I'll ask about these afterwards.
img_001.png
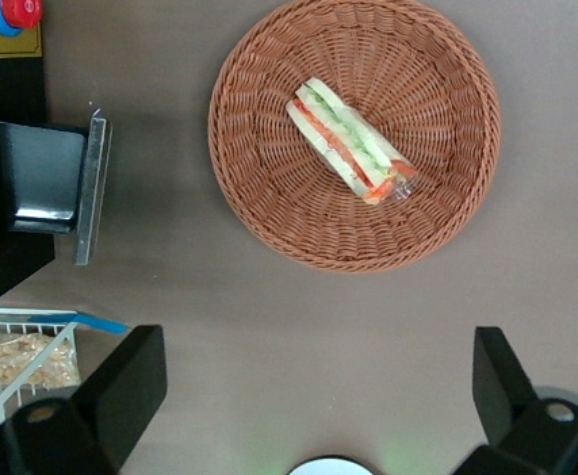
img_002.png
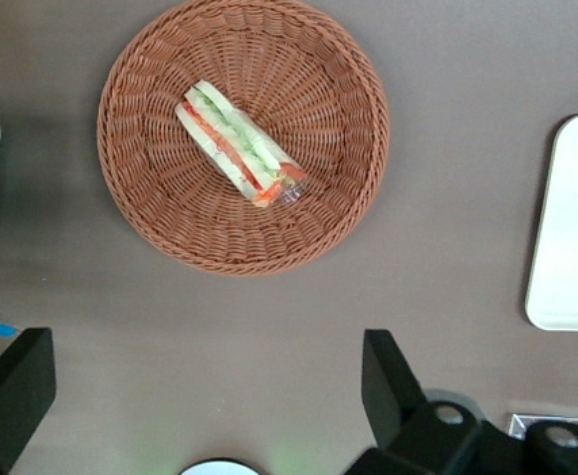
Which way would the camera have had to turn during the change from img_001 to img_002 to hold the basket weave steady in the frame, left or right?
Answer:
Left.
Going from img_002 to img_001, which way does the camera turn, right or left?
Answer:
Left.
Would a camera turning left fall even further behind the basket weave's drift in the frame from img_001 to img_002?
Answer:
No.
